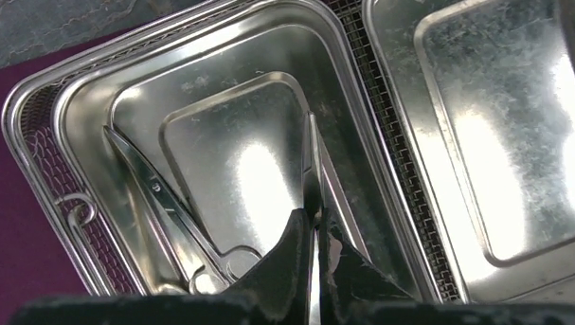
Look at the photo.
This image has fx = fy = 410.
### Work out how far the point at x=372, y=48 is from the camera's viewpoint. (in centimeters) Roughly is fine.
21cm

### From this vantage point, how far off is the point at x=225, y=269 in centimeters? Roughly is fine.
28cm

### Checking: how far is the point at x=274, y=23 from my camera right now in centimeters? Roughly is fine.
24cm

